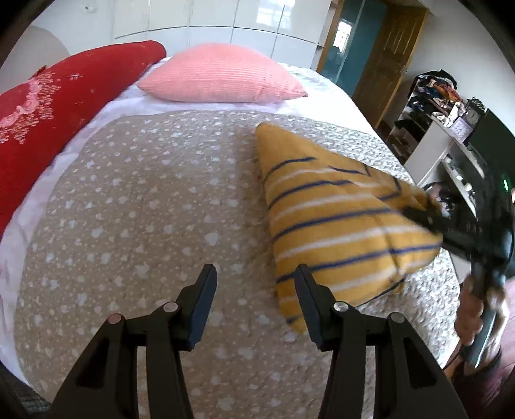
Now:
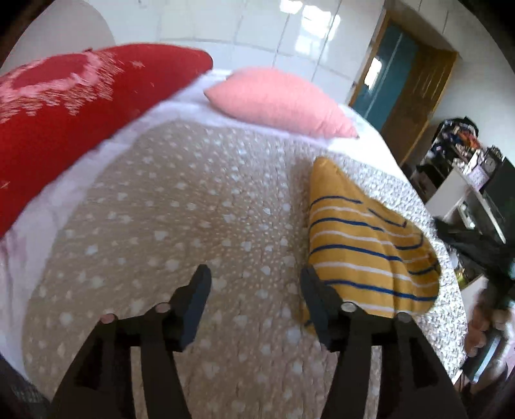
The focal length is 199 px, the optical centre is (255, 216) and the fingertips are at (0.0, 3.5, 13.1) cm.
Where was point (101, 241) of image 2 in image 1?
[56, 248]
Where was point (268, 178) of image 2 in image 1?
[200, 154]
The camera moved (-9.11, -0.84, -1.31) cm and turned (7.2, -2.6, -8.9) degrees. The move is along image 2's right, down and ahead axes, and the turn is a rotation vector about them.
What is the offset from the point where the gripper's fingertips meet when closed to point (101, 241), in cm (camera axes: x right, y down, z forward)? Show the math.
Match in image 1: (56, 248)
Lens distortion: too large to triangulate
Depth by eye ≈ 19.4 cm
Right of the camera ≈ -19.5 cm
Down from the camera ≈ 3.1 cm
From the fingertips = (right, down, depth) − fingertips = (-19.5, 3.1, 19.4) − (0.0, 3.5, 13.1) = (-19.5, -0.4, 6.3) cm
Between the fingers? no
